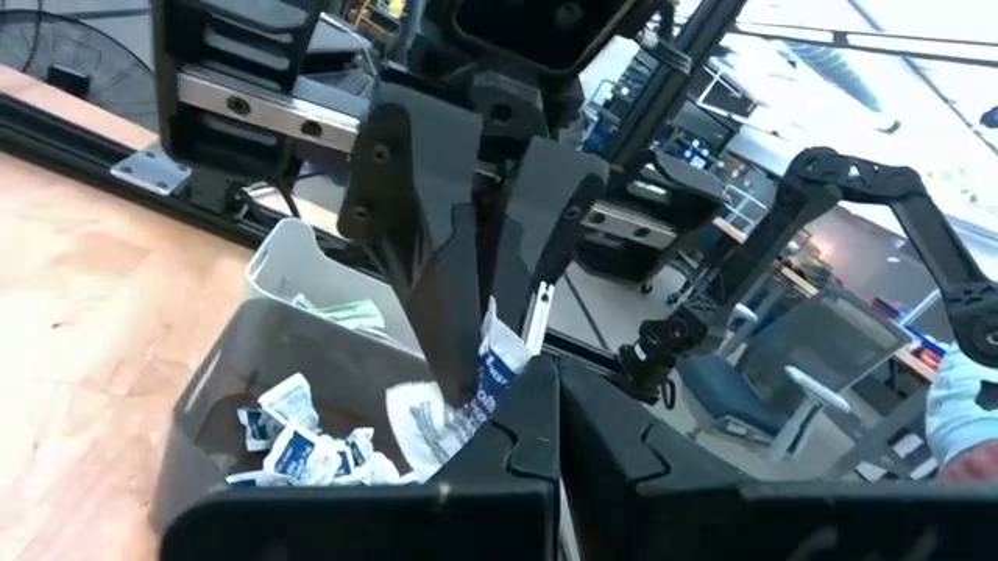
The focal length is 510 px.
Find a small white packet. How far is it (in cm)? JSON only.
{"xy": [286, 399], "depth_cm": 32.8}
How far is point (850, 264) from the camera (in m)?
3.909
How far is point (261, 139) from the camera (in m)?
0.164
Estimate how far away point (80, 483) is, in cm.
26.3
